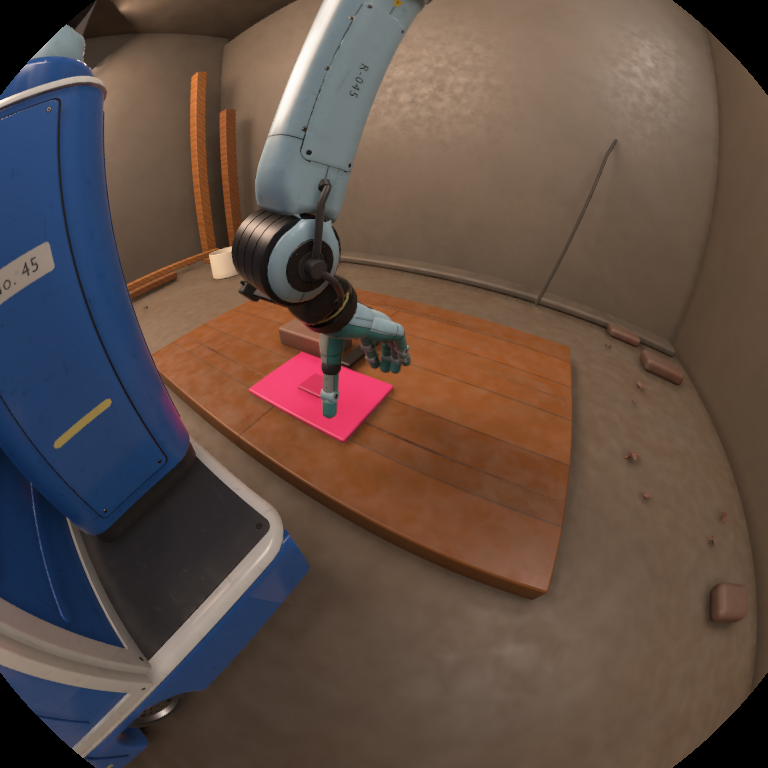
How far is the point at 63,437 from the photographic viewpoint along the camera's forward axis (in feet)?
0.453

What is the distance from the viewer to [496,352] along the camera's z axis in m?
0.781

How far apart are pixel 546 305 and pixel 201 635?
1.584 metres

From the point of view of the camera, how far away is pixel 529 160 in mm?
1018

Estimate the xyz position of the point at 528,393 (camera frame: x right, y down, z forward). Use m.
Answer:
(0.348, 0.023, 0.638)

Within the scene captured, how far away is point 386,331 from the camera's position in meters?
0.343

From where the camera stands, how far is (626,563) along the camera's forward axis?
0.330 m

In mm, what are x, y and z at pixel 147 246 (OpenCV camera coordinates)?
(-2013, -1170, 1684)

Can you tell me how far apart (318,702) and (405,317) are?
0.987 meters

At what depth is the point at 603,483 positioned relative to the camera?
48.2 cm

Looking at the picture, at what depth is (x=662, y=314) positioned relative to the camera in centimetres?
102.2

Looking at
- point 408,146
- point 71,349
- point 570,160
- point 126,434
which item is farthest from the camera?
point 408,146

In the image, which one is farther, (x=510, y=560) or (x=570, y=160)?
(x=570, y=160)

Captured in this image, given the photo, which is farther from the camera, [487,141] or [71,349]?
[487,141]

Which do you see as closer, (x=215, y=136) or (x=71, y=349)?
(x=71, y=349)

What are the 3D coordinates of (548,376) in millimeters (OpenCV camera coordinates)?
(445, -20, 696)

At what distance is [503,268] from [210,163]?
272.6 centimetres

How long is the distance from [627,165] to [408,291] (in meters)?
1.352

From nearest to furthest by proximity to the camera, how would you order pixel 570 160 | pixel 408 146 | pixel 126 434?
1. pixel 126 434
2. pixel 570 160
3. pixel 408 146

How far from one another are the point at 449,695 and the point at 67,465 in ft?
1.690

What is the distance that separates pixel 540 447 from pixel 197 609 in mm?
595

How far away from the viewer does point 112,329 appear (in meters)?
0.172

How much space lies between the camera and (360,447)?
51.0 centimetres
